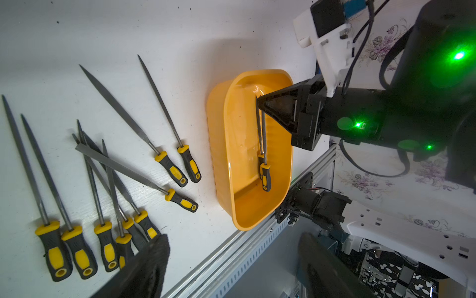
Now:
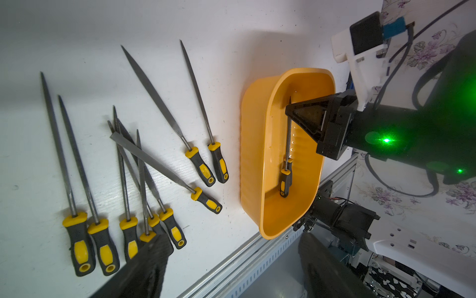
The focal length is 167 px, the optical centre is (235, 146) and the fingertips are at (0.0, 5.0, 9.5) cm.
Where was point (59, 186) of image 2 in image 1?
[29, 198]
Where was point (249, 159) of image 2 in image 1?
[218, 158]
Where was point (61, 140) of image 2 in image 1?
[27, 155]
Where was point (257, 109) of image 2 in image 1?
[218, 110]
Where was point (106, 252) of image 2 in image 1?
[82, 256]
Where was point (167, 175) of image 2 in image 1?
[138, 180]
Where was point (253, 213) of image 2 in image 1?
[227, 208]
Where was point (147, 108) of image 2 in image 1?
[111, 119]
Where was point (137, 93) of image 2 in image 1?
[99, 106]
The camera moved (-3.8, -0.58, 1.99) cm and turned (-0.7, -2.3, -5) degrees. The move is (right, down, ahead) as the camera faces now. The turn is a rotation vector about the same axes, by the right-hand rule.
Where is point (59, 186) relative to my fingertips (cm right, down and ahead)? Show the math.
Match in image 1: (29, 198)
Lens distortion: small
With the camera's turn undone = (29, 198) rotated by (0.7, 2.3, 5) degrees = (42, 176)
Shift in x = 42 - 59 = -17 px
Pixels from centre = 42 - 235 = -193 px
Depth = (focal length · move right - pixels from centre · move ahead) / shift = (167 · (-3.8) - (-193) · 1.99) / (-17) = (-634.6 - (-384.07)) / (-17) = -250.53 / (-17) = 14.7 cm
Right of the camera ≈ -15.6 cm
Down from the camera ≈ 3.3 cm
From the fingertips = (right, down, depth) - fingertips = (-15.6, 3.3, 14.7) - (0.0, 5.0, 9.5) = (-15.6, -1.7, 5.2) cm
Between the fingers? no
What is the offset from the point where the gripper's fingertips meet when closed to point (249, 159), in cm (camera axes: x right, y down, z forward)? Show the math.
Match in image 1: (218, 158)
Lens distortion: small
With the camera's turn undone = (218, 158) rotated by (0.7, 2.3, 5) degrees = (224, 155)
Shift in x = 224 - 249 = -25 px
Pixels from centre = 224 - 235 = -11 px
Depth = (focal length · move right - pixels from centre · move ahead) / shift = (167 · (-3.8) - (-11) · 1.99) / (-25) = (-634.6 - (-21.89)) / (-25) = -612.71 / (-25) = 24.5 cm
Right of the camera = (x - centre x) · depth / focal length = (249 - 235) · 24.5 / 167 = 2.1 cm
Down from the camera = (y - centre y) · depth / focal length = (159 - 146) · 24.5 / 167 = 1.9 cm
From the fingertips = (right, down, depth) - fingertips = (2.1, 1.9, 24.5) - (0.0, 5.0, 9.5) = (2.1, -3.1, 15.0) cm
Between the fingers? no
